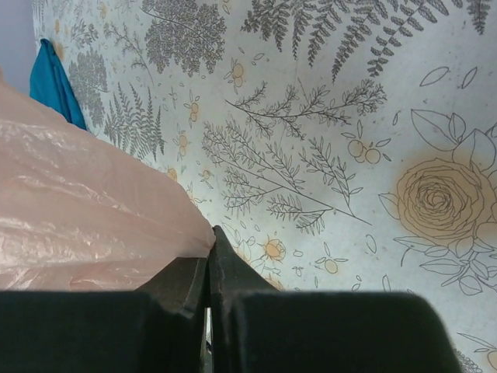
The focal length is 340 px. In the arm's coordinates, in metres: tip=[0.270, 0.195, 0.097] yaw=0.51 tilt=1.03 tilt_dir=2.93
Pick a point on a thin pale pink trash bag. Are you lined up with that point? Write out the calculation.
Thin pale pink trash bag: at (17, 200)
Where the gripper would land if lowered vertically: (209, 231)
Offset right in the image ≈ -0.040 m
Offset up in the image ≈ 0.019 m
Image right, in the arm's axes = (cos(yaw), sin(yaw)) = (cos(0.51), sin(0.51)) = (0.873, 0.488)
Image up, in the arm's axes = (-sin(yaw), cos(yaw)) = (-0.488, 0.873)
Move = offset right × image right + offset up × image up = -0.040 × (0.873, 0.488) + 0.019 × (-0.488, 0.873) = (-0.044, -0.003) m
Target = tip + move = (0.270, 0.195) + (-0.044, -0.003) = (0.226, 0.192) m
Length of the move = √((-0.044)² + (-0.003)²) = 0.044 m
Lined up (within 0.02 m)? 0.044 ≥ 0.02, so no
